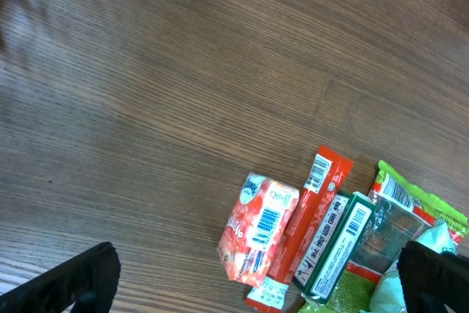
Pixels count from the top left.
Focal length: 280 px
the red stick packet at pixel x=332, y=166 offset left or right ... right: 2.6 in
distance from camera to the red stick packet at pixel x=332, y=166 ... 10.0 in
